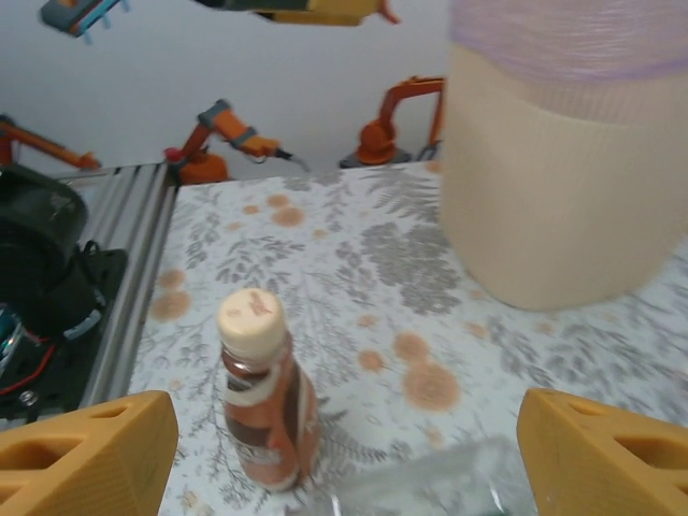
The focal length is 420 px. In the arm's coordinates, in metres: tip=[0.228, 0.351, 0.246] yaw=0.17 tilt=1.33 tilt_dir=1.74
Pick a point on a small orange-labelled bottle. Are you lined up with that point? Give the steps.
Small orange-labelled bottle: pixel (271, 402)
Where the gripper would land if lowered vertically: below the image
Offset right in the image: about -0.041 m
Offset up in the image: about 0.075 m
Image right, in the arm's axes = (cos(yaw), sin(yaw)) = (cos(0.17), sin(0.17)) = (0.986, 0.169)
Image up, in the arm's axes = (-sin(yaw), cos(yaw)) = (-0.169, 0.986)
Move = offset right * image right + offset up * image up = -0.041 * (0.986, 0.169) + 0.075 * (-0.169, 0.986) = (-0.053, 0.067) m
Target = tip + move = (0.228, 0.351) + (-0.053, 0.067) = (0.175, 0.418) m
Length of the move = sqrt((-0.053)^2 + 0.067^2) = 0.085 m
Lined up (within 0.02 m)? 0.085 >= 0.02, so no
